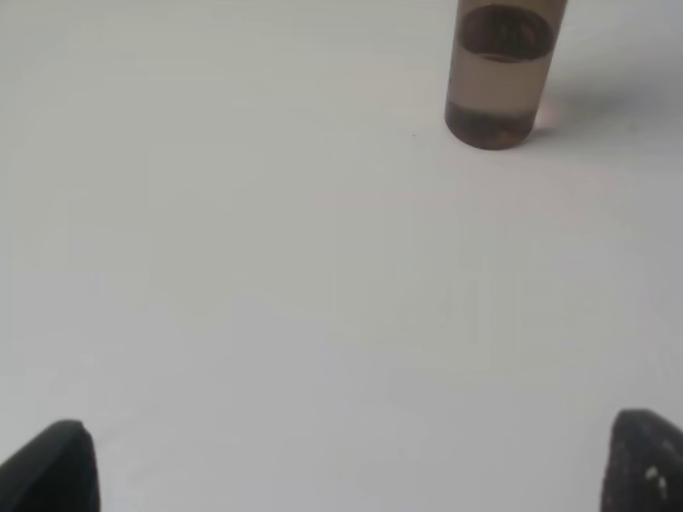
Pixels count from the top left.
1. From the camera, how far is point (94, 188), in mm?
505mm
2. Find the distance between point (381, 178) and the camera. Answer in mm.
521mm
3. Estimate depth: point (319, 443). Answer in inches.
15.4in
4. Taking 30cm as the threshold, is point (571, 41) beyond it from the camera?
Yes
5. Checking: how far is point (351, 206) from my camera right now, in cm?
50.2cm
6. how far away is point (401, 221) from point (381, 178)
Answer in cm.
4.1cm
